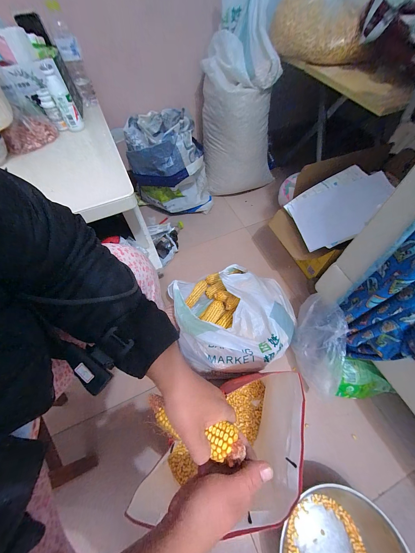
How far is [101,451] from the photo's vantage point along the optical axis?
0.610 meters

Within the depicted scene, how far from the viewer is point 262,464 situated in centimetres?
23.6

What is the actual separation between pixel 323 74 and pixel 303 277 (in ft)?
2.488

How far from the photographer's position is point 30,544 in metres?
0.234

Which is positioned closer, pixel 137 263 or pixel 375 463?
pixel 137 263

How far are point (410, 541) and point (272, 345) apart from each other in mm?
593

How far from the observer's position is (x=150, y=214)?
3.668 feet

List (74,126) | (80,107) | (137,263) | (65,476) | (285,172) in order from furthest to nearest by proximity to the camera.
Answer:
(285,172) > (80,107) > (74,126) > (65,476) > (137,263)

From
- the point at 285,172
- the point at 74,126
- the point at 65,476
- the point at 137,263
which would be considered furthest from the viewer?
the point at 285,172

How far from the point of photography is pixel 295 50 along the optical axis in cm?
72.2

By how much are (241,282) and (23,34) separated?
101.3 cm

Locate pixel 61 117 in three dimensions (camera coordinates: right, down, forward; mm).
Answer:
(-458, -500, 670)

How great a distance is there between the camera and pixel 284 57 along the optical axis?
77.2 centimetres

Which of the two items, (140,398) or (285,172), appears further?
(285,172)

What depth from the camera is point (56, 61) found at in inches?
26.61

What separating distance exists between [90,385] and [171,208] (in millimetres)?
909

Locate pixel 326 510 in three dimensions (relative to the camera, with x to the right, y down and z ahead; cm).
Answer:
(31.4, 61.9, 53.4)

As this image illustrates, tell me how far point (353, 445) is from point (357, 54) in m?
1.253

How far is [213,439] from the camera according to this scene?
258mm

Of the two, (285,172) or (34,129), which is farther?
(285,172)

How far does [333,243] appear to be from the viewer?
0.636 metres

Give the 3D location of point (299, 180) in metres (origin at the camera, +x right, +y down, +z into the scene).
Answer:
(0.373, -0.389, 0.849)

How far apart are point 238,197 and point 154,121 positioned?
0.519 metres
